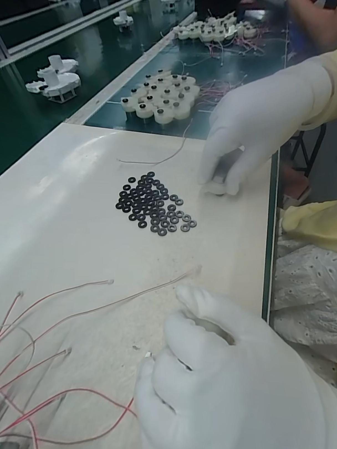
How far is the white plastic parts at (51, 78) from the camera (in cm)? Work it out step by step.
Edge pixels: (38, 70), (79, 87)
Actual size: about 10.0 cm
Size in pixels = sqrt((79 - 38)^2 + (87 - 70)^2) = 44 px
Focal length: about 220 px
Distance from the camera = focal length * actual size / size in pixels = 220 * 10.0 / 44 = 50.0 cm
